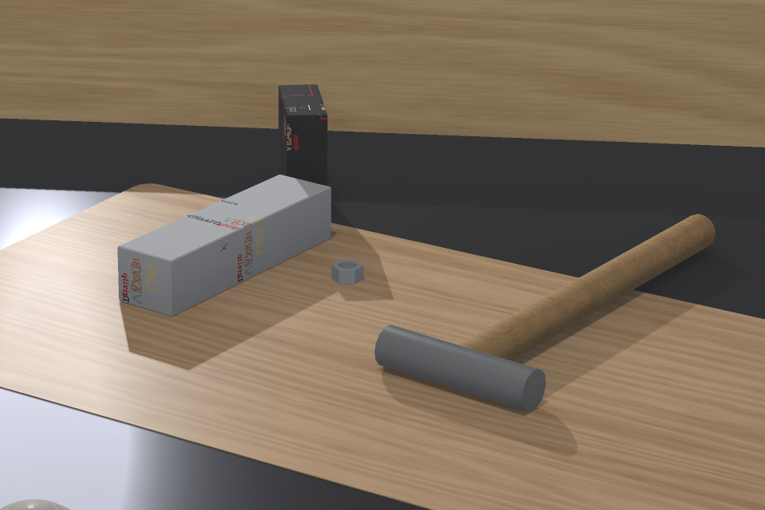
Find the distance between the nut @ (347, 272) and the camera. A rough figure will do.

~1.6m

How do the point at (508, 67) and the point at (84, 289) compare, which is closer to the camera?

The point at (84, 289)

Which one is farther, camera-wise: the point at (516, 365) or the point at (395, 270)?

The point at (395, 270)

